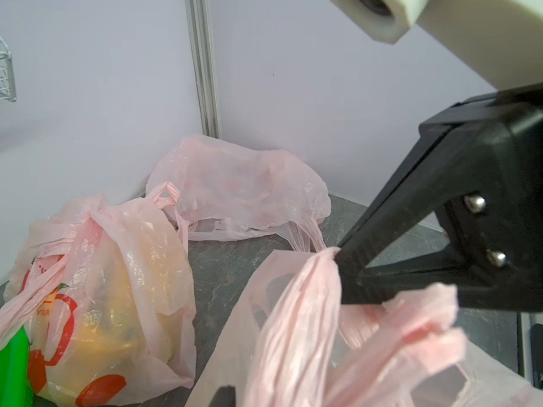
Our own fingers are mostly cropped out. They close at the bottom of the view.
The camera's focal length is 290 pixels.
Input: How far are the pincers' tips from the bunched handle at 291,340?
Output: I estimate 0.031 m.
